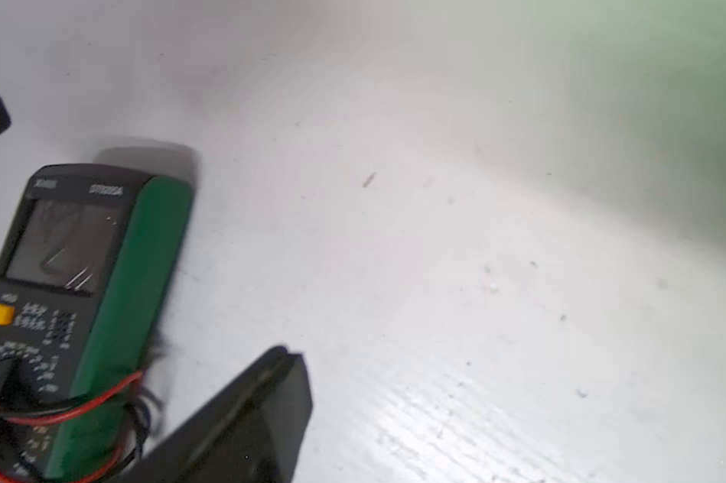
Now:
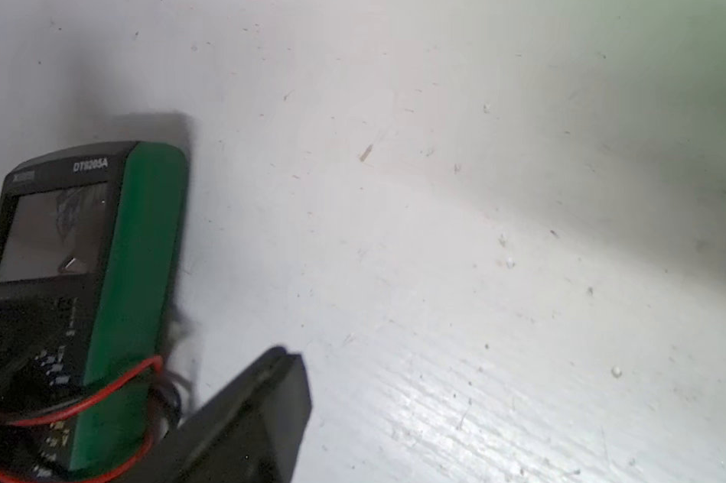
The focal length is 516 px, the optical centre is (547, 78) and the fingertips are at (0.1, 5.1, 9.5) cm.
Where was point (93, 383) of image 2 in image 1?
[78, 396]
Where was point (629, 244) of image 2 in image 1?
[601, 278]
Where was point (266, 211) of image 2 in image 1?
[269, 232]
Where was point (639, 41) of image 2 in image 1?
[620, 96]
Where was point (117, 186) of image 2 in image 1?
[127, 214]
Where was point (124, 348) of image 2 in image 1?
[112, 361]
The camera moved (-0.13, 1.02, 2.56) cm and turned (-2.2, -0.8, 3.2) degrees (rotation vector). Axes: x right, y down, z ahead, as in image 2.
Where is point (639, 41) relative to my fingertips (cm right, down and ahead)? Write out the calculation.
In image 1: (620, 96)
Lens distortion: small, but non-square pixels can throw off triangulation
Depth ≈ 19.3 cm
Right of the camera = (x - centre x) · depth / focal length = (639 - 547) · 19.3 / 516 = 3.4 cm
Down from the camera = (y - centre y) · depth / focal length = (41 - 78) · 19.3 / 516 = -1.4 cm
Offset = (right, down, depth) - fingertips = (3.4, -1.4, 19.3) - (0.1, 5.1, 9.5) = (3.3, -6.5, 9.8) cm
Would closing now pinch that exact spot? no
